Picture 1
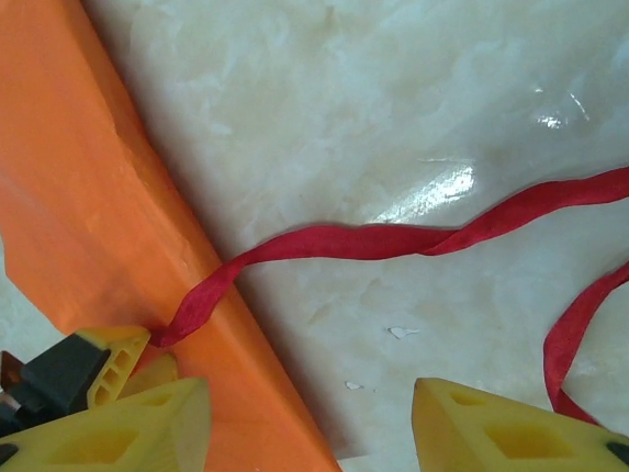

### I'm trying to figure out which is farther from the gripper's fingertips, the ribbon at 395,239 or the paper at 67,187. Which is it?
paper

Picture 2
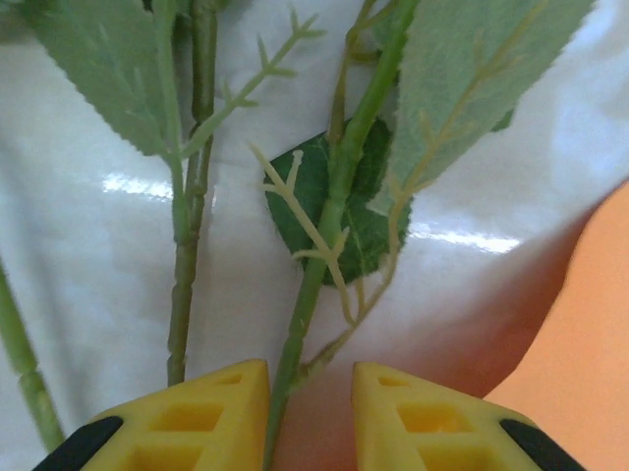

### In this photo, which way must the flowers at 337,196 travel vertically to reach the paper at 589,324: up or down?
down

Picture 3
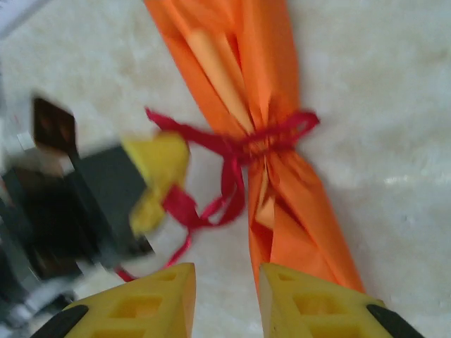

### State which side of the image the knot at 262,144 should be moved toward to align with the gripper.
left

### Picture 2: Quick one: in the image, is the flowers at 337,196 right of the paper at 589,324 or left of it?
left

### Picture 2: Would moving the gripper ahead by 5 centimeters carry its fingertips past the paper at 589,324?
Yes

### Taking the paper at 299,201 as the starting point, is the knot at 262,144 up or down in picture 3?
up

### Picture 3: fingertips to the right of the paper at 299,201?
No

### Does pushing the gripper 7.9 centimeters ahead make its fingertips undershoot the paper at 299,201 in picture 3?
Yes

